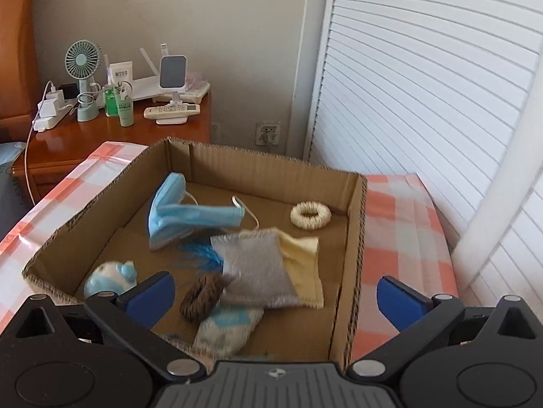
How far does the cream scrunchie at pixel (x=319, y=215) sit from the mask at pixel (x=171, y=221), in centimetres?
16.6 cm
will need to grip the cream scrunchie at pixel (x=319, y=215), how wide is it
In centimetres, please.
4.7 cm
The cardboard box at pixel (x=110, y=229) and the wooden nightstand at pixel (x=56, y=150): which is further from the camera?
the wooden nightstand
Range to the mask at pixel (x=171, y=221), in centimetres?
26.9 cm
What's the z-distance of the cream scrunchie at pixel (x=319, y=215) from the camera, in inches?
14.0 in
